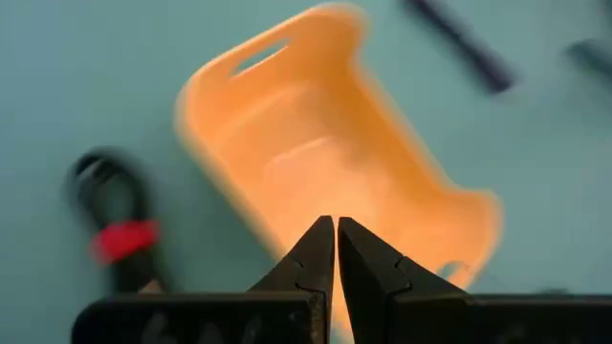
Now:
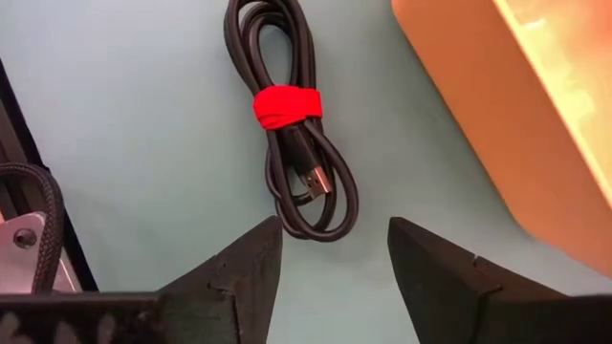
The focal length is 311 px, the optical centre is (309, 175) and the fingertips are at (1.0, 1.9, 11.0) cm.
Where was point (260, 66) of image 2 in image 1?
[103, 208]
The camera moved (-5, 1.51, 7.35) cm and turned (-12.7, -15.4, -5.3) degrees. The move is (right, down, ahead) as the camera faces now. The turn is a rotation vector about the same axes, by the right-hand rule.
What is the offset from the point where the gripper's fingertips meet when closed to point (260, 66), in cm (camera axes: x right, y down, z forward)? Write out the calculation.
In image 1: (103, 208)
Lens distortion: small
Without the rotation = (103, 208) rotated by (12.7, 15.4, 5.3) degrees = (208, 125)
Disparity in y = 125 - 66 = 59 px
Pixels from centre = 125 - 175 = -50 px
Depth = (focal length × move down - pixels from centre × move ahead) / disparity = (311 × 1.51 - (-50) × 7.35) / 59 = (469.61 - (-367.5)) / 59 = 837.11 / 59 = 14.2 cm
Right of the camera = (x - centre x) × depth / focal length = (260 - 309) × 14.2 / 311 = -2.2 cm
Down from the camera = (y - centre y) × depth / focal length = (66 - 175) × 14.2 / 311 = -5.0 cm
Offset = (right, down, depth) - fingertips = (-2.2, -5.0, 14.2) - (1.0, 1.9, 11.0) = (-3.2, -6.9, 3.2) cm
If I closed now, would that point be between the fingertips? no
